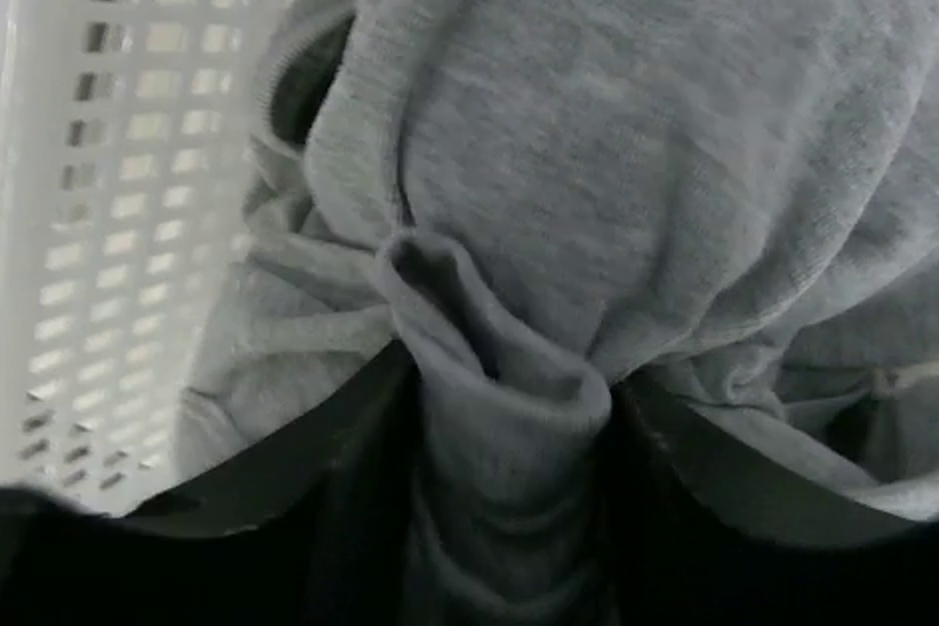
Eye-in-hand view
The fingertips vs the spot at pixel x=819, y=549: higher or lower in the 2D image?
higher
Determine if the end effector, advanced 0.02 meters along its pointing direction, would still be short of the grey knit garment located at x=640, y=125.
no
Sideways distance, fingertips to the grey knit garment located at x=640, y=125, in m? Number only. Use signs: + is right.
+0.020
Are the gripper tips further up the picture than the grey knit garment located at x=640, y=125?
no
